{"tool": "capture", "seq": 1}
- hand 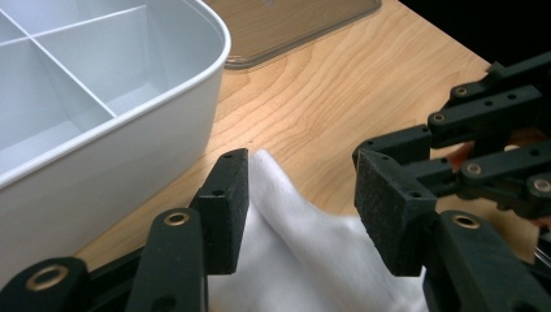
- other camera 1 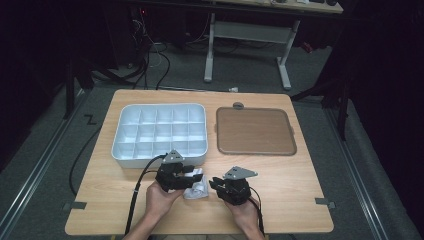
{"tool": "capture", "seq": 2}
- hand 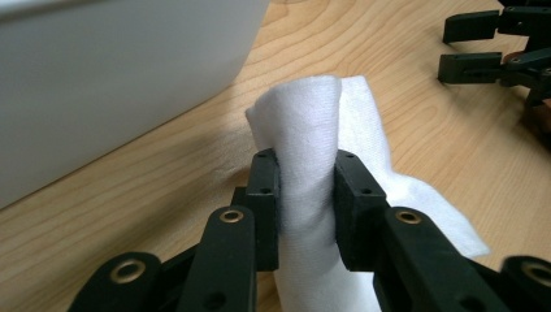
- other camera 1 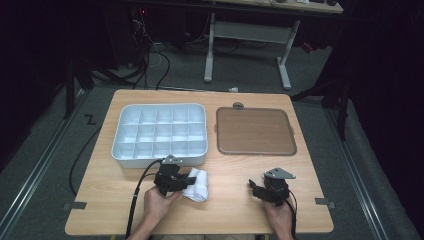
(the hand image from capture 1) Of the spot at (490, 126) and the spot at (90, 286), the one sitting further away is the spot at (490, 126).
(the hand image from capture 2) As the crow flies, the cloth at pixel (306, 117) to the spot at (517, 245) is 33.0 centimetres.
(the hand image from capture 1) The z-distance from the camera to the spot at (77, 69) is 23.5 centimetres.
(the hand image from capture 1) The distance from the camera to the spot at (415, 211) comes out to 7.3 centimetres.
